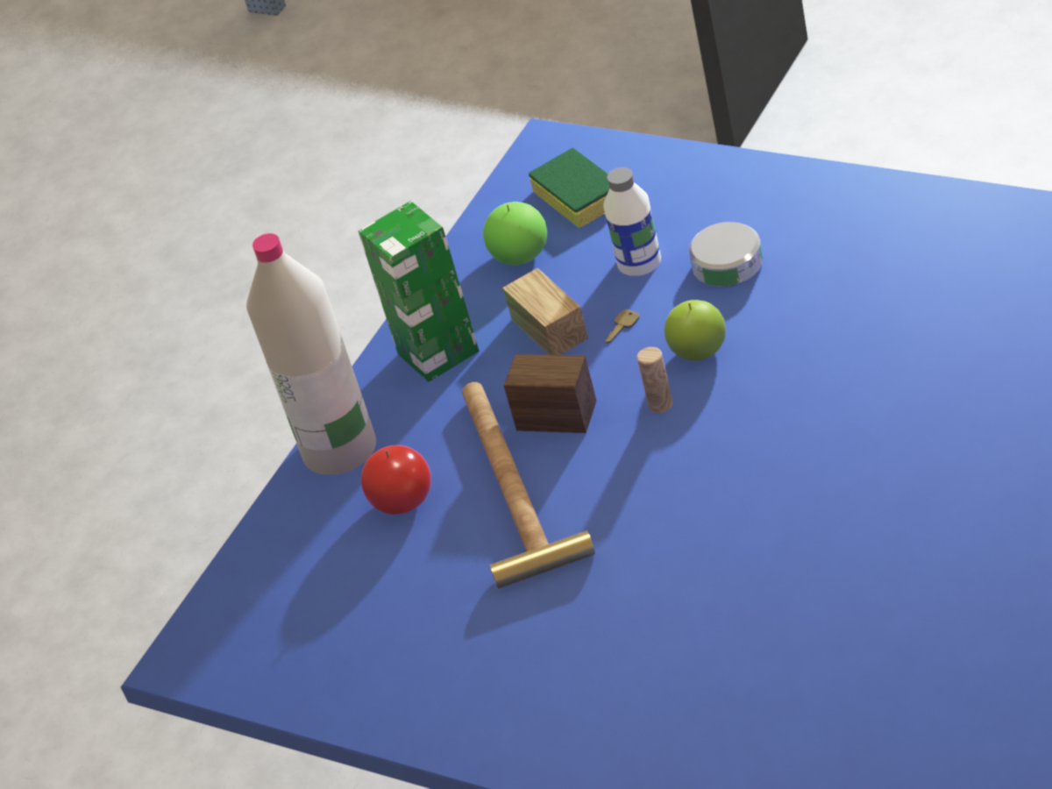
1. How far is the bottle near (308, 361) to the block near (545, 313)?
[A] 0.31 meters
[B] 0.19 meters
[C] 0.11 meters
A
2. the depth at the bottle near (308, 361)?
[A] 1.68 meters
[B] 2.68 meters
B
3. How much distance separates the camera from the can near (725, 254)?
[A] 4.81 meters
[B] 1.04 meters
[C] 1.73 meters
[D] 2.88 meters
D
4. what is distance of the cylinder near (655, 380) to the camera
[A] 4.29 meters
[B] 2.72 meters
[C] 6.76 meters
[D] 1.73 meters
B
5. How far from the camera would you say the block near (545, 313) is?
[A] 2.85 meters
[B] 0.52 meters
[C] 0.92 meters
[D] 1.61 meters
A
